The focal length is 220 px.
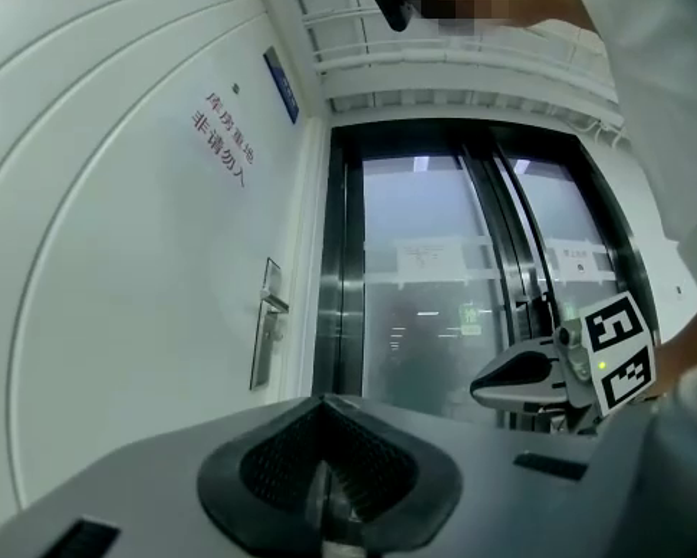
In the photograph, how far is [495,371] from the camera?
0.220 m

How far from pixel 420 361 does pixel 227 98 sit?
3.508ft

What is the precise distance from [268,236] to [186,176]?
28.0 centimetres

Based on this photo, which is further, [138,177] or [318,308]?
[318,308]

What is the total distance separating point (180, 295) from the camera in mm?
263

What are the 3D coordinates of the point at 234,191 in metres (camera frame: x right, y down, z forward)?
(-0.231, -0.186, 0.400)

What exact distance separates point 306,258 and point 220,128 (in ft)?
1.473

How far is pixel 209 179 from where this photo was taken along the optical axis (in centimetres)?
32.4

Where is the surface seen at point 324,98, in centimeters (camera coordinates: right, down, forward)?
(-12.3, -117.5, 119.1)

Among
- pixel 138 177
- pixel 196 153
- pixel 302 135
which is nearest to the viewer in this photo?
pixel 138 177

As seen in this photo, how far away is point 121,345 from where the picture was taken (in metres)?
0.163

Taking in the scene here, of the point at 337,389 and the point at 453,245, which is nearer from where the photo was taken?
the point at 337,389

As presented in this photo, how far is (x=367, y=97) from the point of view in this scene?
1.359 m

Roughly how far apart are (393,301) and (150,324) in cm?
91.2

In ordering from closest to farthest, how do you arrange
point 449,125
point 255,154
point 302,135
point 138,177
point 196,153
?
point 138,177 < point 196,153 < point 255,154 < point 302,135 < point 449,125

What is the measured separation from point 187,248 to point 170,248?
34 millimetres

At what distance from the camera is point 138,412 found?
0.544ft

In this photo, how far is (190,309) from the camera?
0.921 feet

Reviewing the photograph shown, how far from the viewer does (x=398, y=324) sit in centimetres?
95.3

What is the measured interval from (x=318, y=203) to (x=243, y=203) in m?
0.467

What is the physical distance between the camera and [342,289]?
40.90 inches

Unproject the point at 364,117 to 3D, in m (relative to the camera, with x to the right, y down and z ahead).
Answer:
(0.141, -1.161, 1.387)

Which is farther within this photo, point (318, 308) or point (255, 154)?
point (318, 308)
